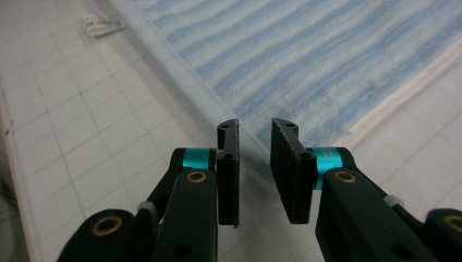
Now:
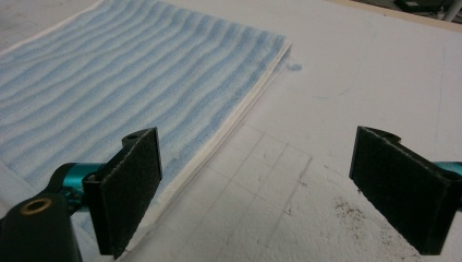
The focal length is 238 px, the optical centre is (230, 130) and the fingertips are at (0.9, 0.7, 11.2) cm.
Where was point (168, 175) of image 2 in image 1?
[361, 105]
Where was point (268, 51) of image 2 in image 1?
out of view
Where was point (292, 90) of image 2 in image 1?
out of view
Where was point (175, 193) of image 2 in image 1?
[371, 128]
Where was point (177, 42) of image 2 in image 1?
out of view
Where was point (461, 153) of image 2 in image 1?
out of view
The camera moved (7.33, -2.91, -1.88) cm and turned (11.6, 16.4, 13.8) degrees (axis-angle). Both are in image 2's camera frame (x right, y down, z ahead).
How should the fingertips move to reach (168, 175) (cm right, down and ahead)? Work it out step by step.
In image 1: (361, 105)
Lens distortion: small
Without the rotation = (361, 105) rotated by (-11.6, -16.4, -13.8) degrees = (279, 134)
Parallax in x = 279 - 168 = 111 px
Pixels from centre = 279 - 230 = 49 px
Depth = (focal length * move right - pixels from centre * move ahead) / parallax = (238 * 7.33 - 49 * (-1.88)) / 111 = (1744.54 - (-92.12)) / 111 = 1836.66 / 111 = 16.5 cm
Right of the camera = (x - centre x) * depth / focal length = (168 - 230) * 16.5 / 238 = -4.3 cm
Down from the camera = (y - centre y) * depth / focal length = (175 - 130) * 16.5 / 238 = 3.1 cm
From the fingertips = (right, down, depth) - fingertips = (-4.3, 3.1, 16.5) - (0.9, 0.7, 11.2) = (-5.2, 2.4, 5.3) cm
Would the fingertips close on that exact spot? no
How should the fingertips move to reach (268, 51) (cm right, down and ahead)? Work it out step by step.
In image 1: out of view, so can't triangulate
Depth: about 25.6 cm
Right of the camera = (x - centre x) * depth / focal length = (268 - 230) * 25.6 / 238 = 4.1 cm
Down from the camera = (y - centre y) * depth / focal length = (51 - 130) * 25.6 / 238 = -8.5 cm
From the fingertips = (right, down, depth) - fingertips = (4.1, -8.5, 25.6) - (0.9, 0.7, 11.2) = (3.2, -9.2, 14.4) cm
Would the fingertips close on that exact spot? no
